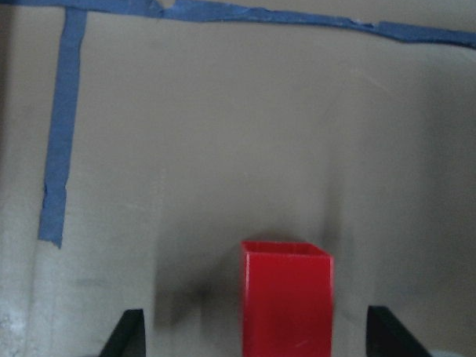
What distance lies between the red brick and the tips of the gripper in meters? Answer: 0.037m
